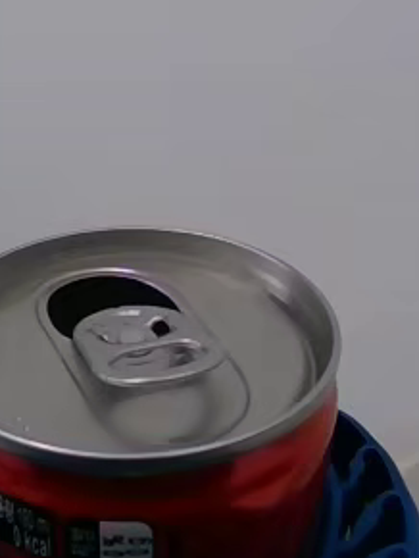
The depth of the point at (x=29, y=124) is 36 centimetres.
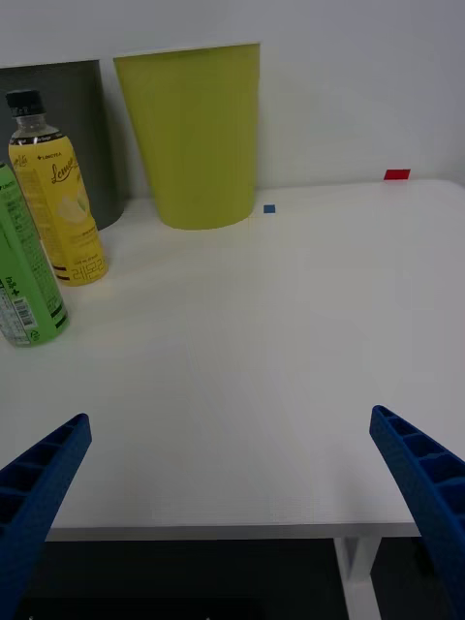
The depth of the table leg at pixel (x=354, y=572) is 92 centimetres.
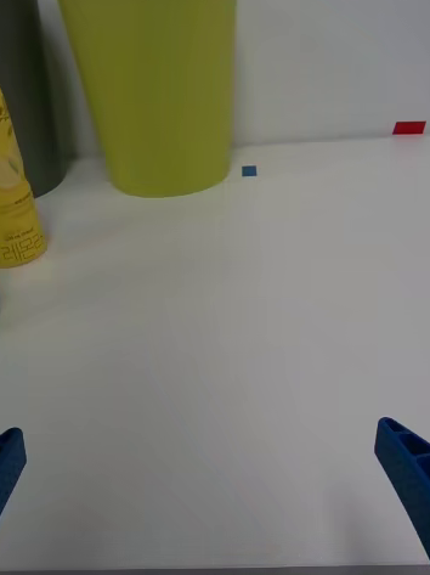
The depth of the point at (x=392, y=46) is 65 centimetres.
